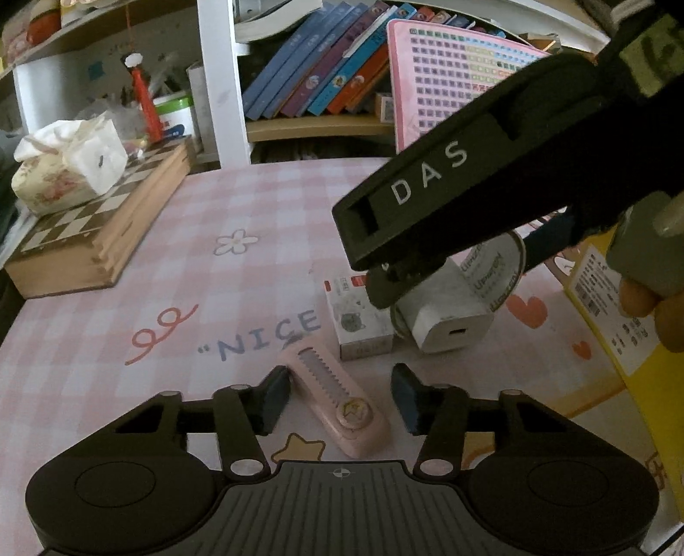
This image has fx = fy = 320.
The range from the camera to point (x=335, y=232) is 27.5 centimetres.
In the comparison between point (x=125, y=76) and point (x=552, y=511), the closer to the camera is point (x=552, y=511).
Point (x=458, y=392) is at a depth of 9.3 centimetres.
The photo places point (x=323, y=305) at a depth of 20.9 centimetres.
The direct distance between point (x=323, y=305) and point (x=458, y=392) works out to 12.7 centimetres.
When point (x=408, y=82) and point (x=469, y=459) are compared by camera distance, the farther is point (x=408, y=82).
